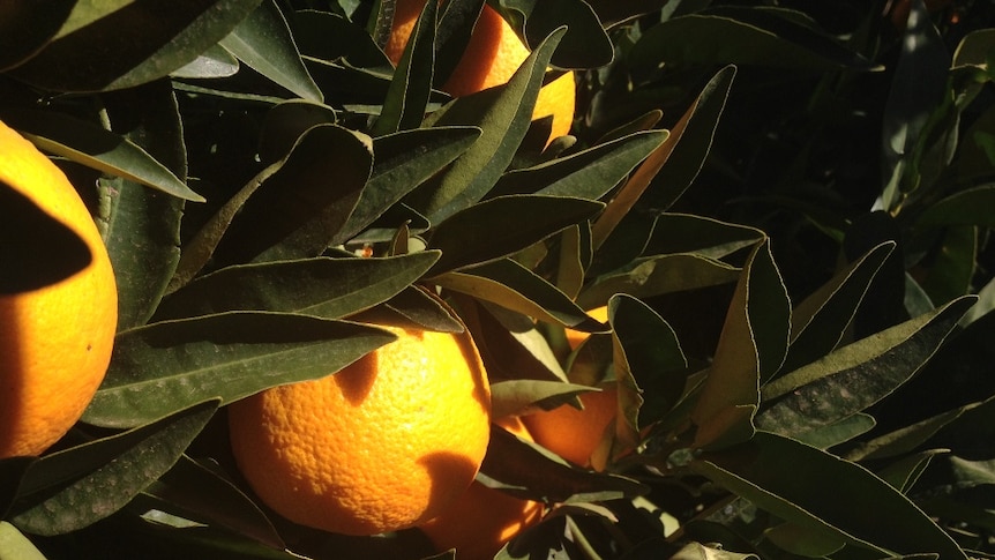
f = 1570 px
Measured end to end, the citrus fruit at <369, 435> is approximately 3 inches.
